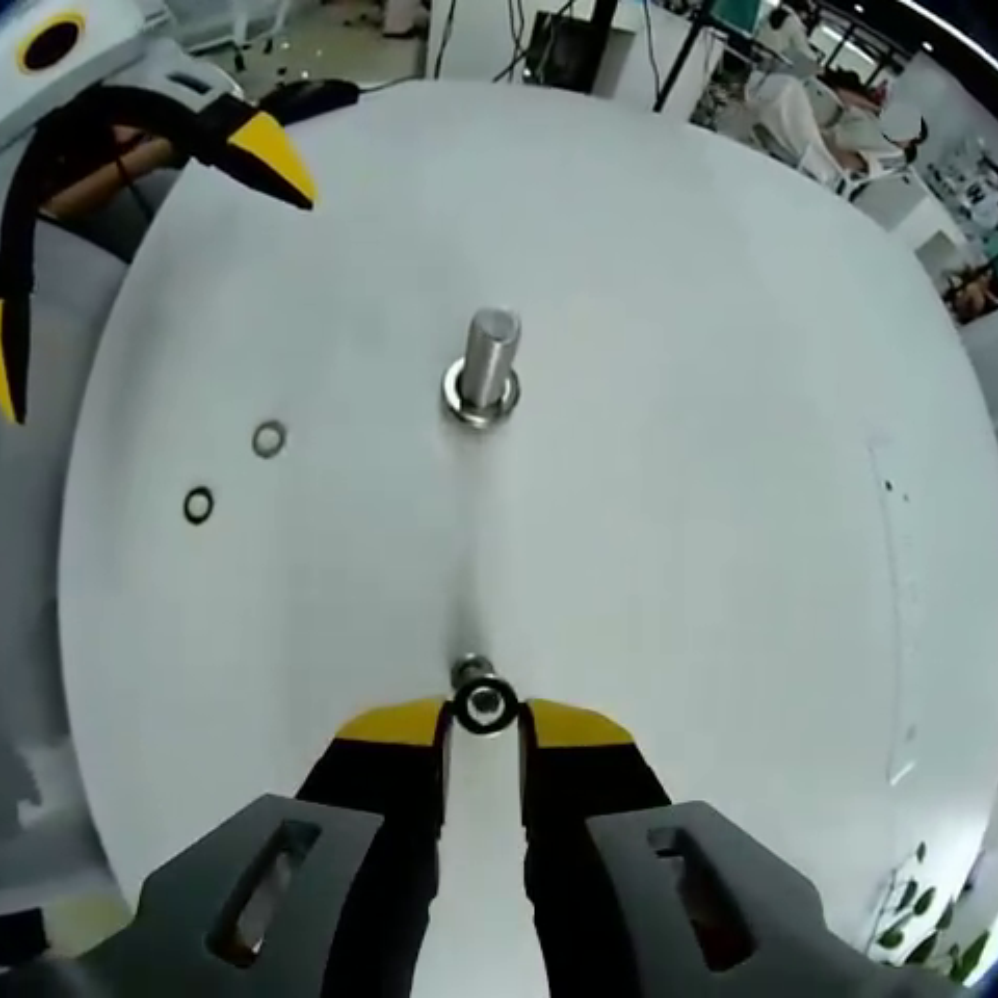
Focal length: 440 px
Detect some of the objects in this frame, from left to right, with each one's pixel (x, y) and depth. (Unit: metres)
silver metal washer: [269, 439]; 0.197 m
silver metal washer: [454, 402]; 0.194 m
metal bolt: [466, 668]; 0.178 m

